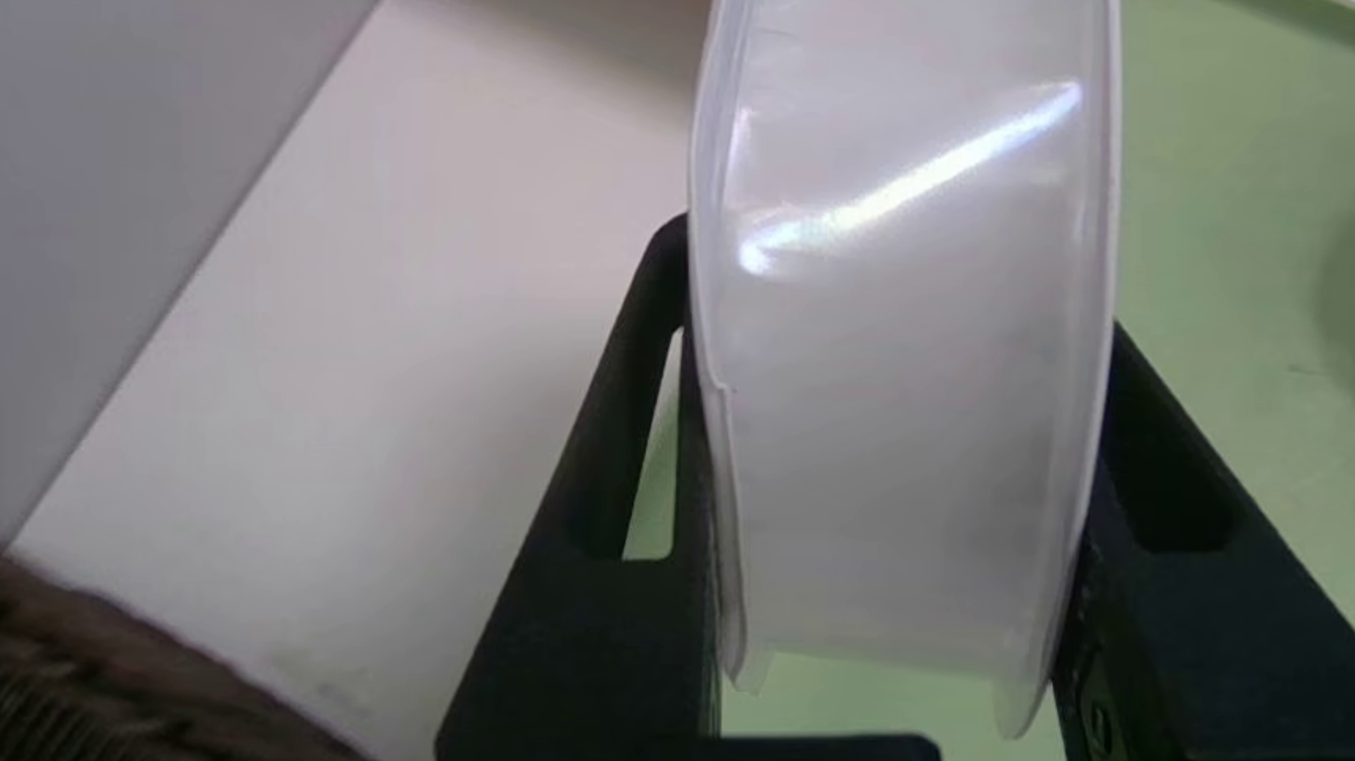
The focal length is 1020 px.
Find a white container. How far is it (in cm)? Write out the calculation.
Location: (906, 120)
Endpoints: (692, 272), (1111, 289)
Size in pixels = sqrt((1111 - 692)**2 + (289 - 272)**2) = 419 px
Real size ~ 5.0 cm
Distance from the camera = focal length * real size / size in pixels = 1020 * 5.0 / 419 = 12.2 cm
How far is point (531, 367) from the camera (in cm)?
31.1
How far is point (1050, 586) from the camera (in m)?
0.129
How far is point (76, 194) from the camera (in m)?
0.280
